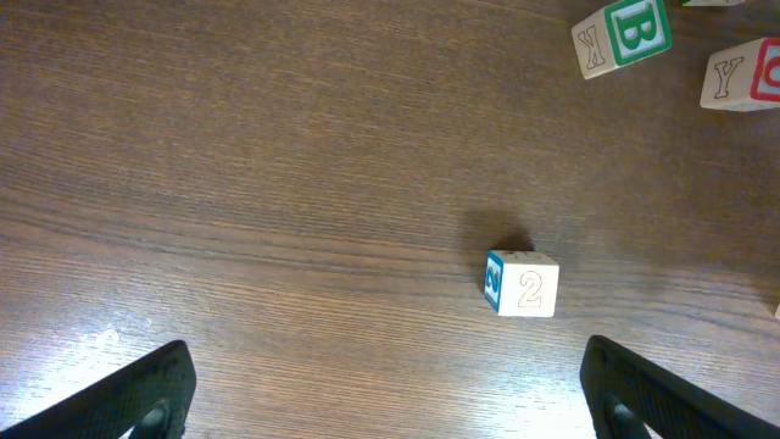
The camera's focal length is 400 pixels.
Scanning the photo from the right edge inward, does the number block @ (521, 273) show up later than the pale block @ (740, 89)? Yes.
Would the pale block @ (740, 89) survive a crop that discards everything to the left of the gripper? Yes.
